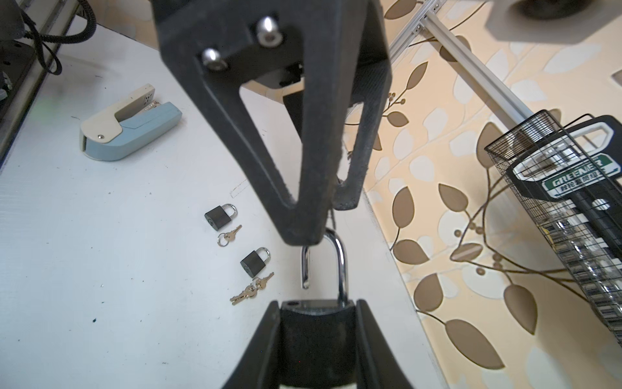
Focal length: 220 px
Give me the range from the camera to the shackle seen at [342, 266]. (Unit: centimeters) I'd estimate 10.6 centimeters.
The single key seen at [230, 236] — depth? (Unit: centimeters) That's 36.5 centimeters.
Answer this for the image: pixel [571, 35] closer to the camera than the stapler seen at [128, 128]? no
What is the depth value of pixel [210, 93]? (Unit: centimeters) I'd estimate 7.1 centimeters.
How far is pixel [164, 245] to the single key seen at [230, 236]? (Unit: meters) Best guess: 0.092 meters.
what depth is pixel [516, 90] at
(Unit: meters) The camera is 0.493 meters from pixel [516, 90].
